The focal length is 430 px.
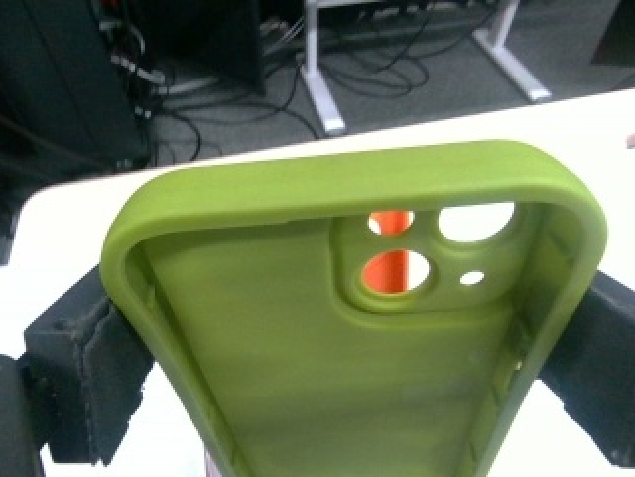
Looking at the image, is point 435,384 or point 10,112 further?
point 10,112

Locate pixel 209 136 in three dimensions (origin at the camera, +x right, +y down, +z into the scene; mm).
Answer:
(-365, -344, 1436)

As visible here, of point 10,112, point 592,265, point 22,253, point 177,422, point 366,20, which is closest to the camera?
point 592,265

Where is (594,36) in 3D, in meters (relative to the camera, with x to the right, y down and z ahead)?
(1.098, -0.801, 1.745)

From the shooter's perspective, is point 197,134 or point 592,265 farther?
point 197,134

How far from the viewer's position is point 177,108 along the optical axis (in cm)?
152.7

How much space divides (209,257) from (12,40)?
1.210 meters

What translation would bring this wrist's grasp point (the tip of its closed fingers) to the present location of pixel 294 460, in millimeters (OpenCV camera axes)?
(-11, 56, 9)

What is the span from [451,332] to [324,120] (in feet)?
4.600

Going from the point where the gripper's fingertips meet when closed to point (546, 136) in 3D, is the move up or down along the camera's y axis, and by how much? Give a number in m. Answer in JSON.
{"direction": "up", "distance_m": 0.102}

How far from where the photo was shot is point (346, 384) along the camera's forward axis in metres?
0.094

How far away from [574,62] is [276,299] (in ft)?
6.410

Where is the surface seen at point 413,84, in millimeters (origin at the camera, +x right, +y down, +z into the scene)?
(349, -560, 1580)

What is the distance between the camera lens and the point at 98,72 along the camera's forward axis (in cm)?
109.1

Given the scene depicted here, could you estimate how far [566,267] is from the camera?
0.226 ft

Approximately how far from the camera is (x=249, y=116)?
4.911 ft

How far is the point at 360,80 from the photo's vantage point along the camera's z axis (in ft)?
5.250

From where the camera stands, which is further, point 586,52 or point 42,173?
point 586,52

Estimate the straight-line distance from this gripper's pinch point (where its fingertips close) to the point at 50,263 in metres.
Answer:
0.269

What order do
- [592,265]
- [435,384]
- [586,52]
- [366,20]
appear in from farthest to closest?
[366,20] → [586,52] → [435,384] → [592,265]

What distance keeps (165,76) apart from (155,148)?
30.4cm

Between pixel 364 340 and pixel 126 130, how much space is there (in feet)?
4.336

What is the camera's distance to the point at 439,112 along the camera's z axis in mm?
1478

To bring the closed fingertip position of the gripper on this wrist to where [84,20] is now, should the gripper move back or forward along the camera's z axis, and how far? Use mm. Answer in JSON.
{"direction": "forward", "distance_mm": 884}

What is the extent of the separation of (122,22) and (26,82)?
38.0 centimetres

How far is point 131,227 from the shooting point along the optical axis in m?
0.060

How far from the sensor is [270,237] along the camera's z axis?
0.069m
